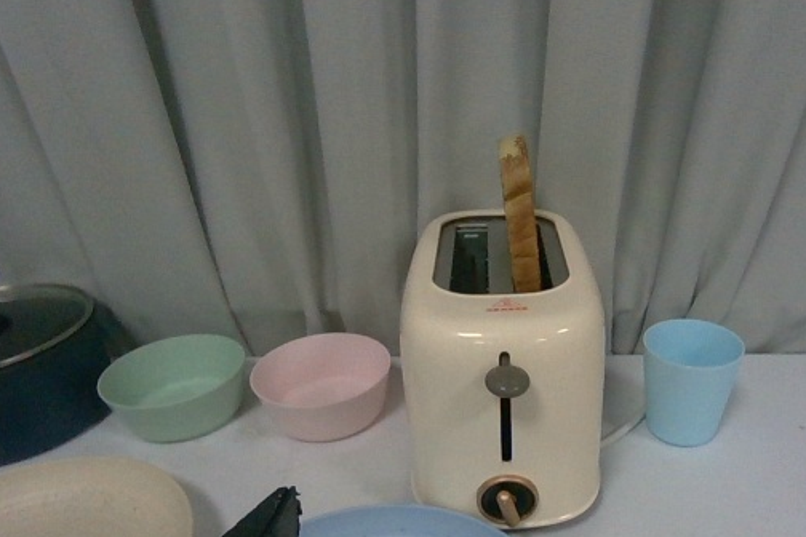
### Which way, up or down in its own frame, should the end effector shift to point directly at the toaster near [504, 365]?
Down.

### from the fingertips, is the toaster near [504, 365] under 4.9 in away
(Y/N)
N.

